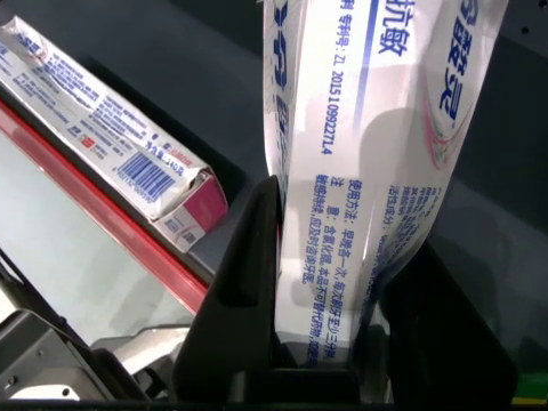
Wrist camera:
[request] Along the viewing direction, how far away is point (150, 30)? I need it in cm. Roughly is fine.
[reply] 35cm
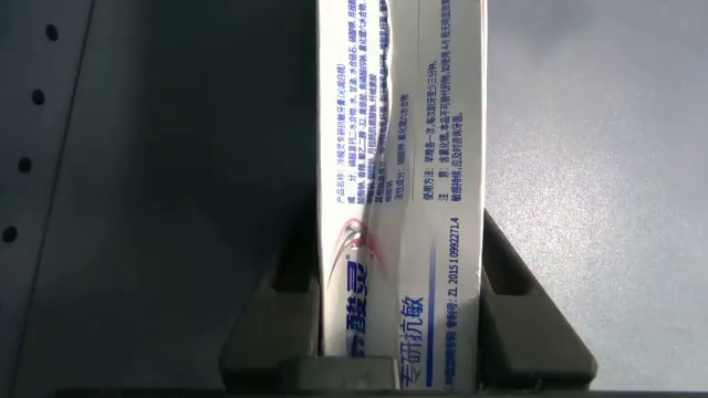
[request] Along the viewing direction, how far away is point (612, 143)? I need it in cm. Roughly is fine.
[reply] 13cm
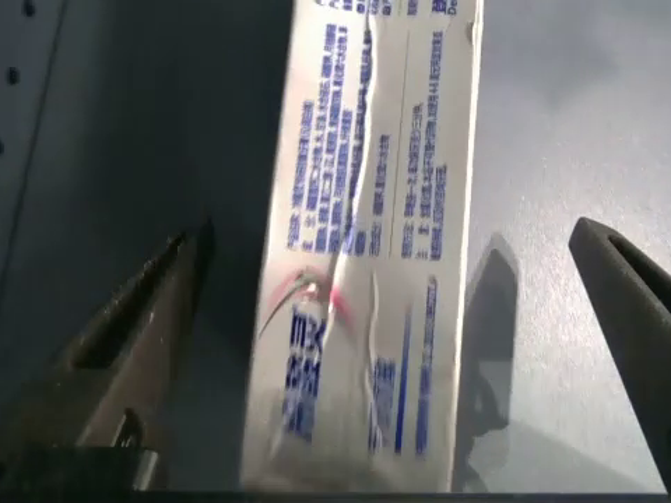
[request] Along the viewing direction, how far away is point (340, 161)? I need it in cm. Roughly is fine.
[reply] 10cm
